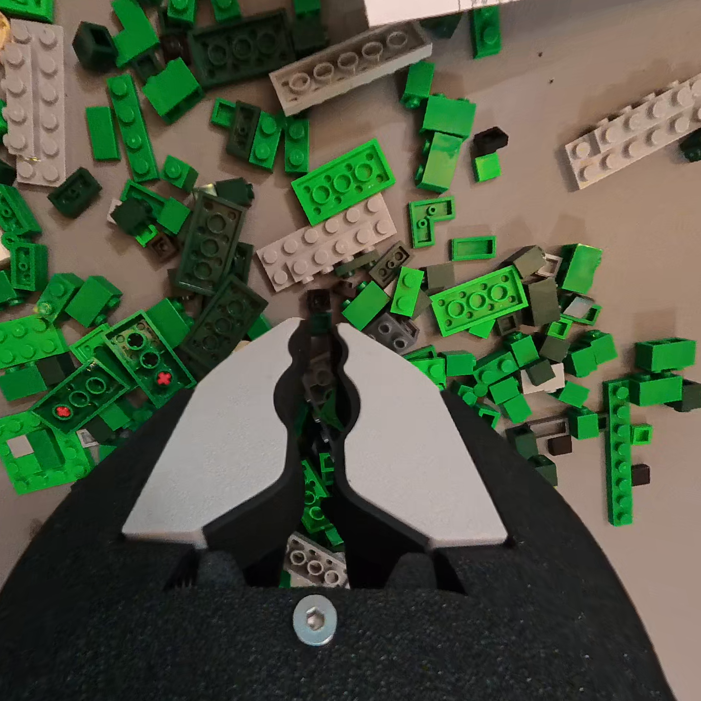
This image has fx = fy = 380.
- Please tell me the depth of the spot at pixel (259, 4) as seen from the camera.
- around 12.3 cm
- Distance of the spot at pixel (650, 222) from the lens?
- around 15.1 cm
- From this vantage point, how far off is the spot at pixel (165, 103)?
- around 11.8 cm
